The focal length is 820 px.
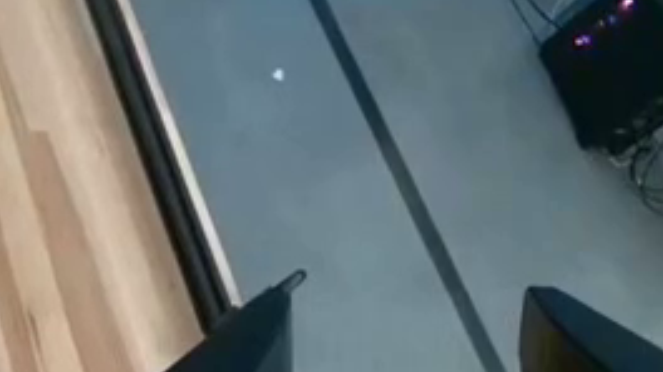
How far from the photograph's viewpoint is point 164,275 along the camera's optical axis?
23.58 inches

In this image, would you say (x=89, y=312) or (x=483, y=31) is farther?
(x=483, y=31)

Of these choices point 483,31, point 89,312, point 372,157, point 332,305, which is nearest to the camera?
point 89,312

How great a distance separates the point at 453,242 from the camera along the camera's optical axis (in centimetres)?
230.7

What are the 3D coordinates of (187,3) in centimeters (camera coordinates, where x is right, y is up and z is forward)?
(-39.3, 49.5, 220.9)

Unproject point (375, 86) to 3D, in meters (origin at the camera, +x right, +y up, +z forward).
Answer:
(0.134, 0.303, 2.491)

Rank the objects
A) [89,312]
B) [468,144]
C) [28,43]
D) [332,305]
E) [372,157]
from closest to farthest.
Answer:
[89,312], [28,43], [332,305], [372,157], [468,144]

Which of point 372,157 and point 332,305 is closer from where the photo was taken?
point 332,305

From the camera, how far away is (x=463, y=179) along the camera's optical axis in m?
2.50

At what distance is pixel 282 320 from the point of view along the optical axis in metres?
0.10

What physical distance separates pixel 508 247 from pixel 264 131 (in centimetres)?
84.1

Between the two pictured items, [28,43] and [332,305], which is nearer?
[28,43]

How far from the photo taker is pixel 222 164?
6.460 ft

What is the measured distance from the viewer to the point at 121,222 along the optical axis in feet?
1.97

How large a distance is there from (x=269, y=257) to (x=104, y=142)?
1.28 meters

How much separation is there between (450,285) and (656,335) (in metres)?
0.89

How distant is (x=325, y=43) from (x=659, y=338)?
1441mm

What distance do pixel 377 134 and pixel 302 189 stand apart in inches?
15.62

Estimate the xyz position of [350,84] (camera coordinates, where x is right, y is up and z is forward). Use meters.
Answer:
(0.056, 0.304, 2.436)

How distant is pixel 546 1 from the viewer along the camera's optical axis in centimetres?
351.1

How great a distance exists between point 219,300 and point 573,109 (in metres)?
2.74

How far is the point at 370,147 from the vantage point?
2.33 m

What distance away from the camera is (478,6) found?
3140 mm
